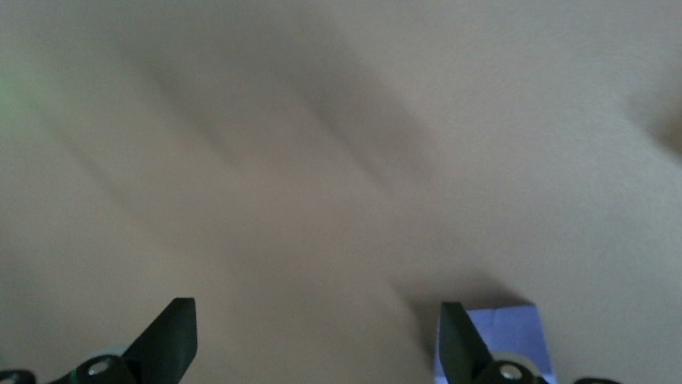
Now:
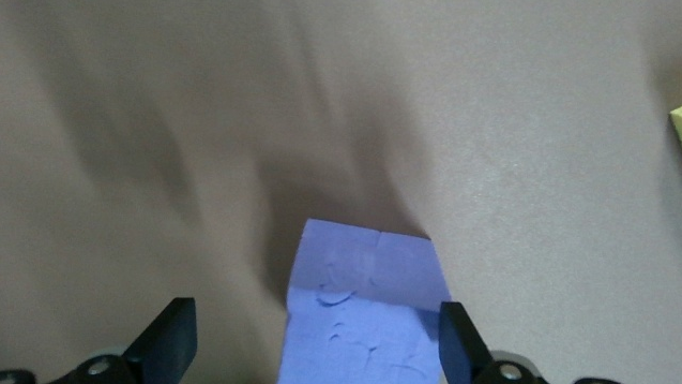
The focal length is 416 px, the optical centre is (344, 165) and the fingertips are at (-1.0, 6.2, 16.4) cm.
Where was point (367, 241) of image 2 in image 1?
[485, 322]
